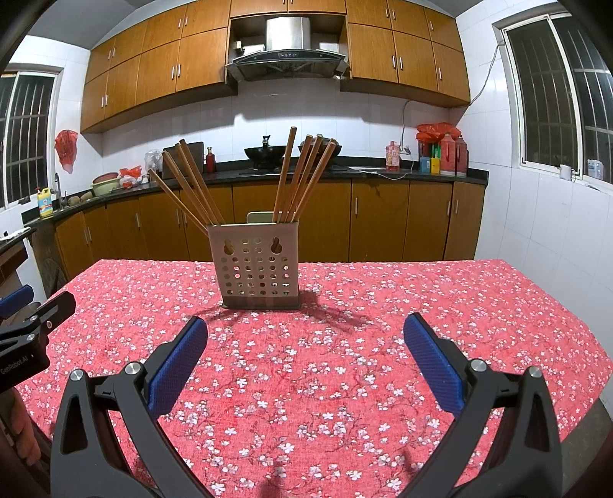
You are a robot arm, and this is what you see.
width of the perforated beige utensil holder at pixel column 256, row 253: 12.7 centimetres
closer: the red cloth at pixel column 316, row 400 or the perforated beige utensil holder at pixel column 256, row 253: The red cloth
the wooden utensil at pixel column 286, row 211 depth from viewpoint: 30.8 centimetres
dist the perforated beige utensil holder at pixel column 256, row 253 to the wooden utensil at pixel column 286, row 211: 7.4 centimetres
